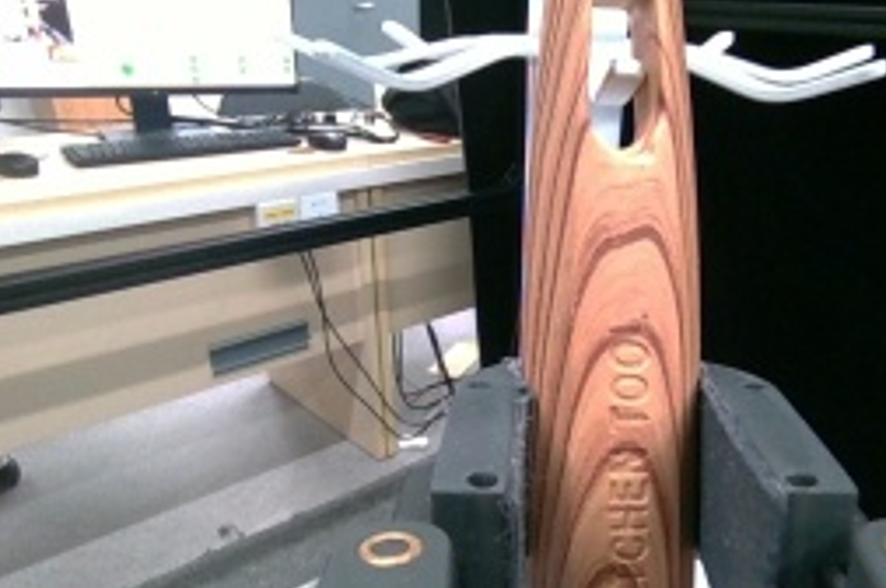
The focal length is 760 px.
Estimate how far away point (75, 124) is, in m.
1.774
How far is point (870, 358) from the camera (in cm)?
125.1
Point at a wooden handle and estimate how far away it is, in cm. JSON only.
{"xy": [611, 358], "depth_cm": 9.7}
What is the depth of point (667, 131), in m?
0.096
